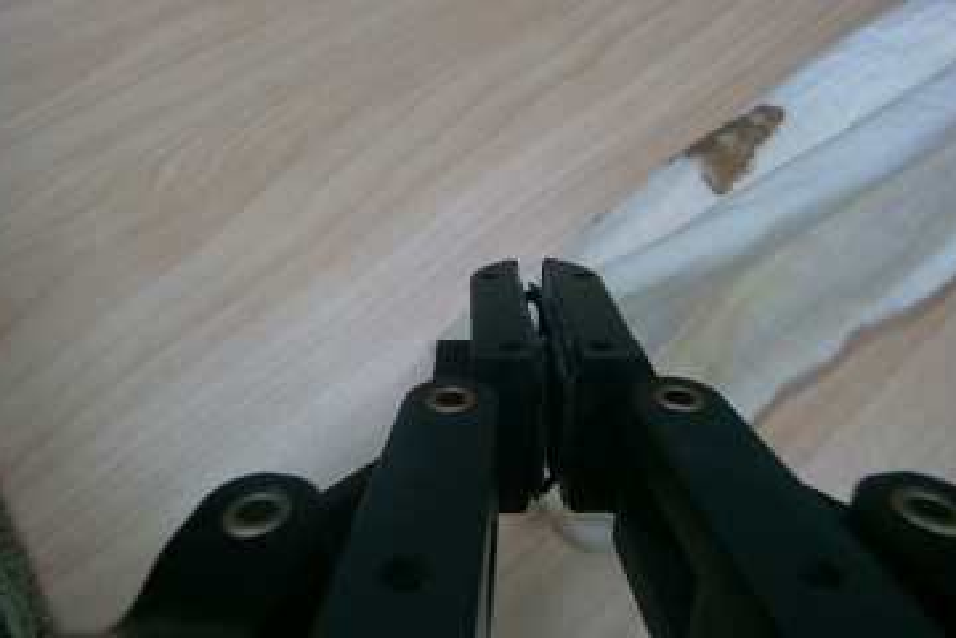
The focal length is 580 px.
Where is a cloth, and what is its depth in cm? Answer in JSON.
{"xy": [763, 253], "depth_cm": 16.5}
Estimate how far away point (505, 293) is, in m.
0.102
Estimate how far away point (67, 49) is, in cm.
22.9
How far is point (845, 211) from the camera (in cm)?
17.6
